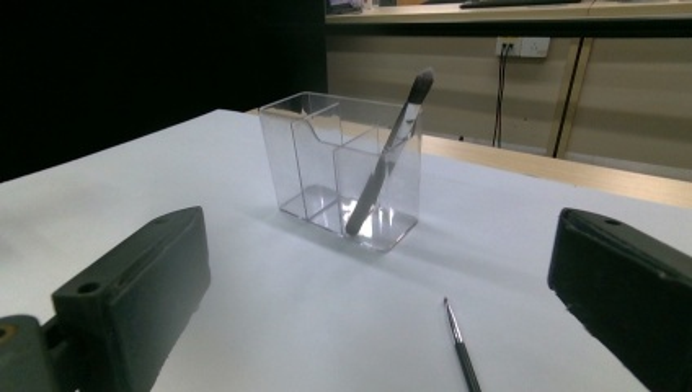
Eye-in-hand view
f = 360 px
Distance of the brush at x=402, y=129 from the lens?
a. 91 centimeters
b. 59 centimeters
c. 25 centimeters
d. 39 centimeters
c. 25 centimeters

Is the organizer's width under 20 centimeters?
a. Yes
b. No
a. Yes

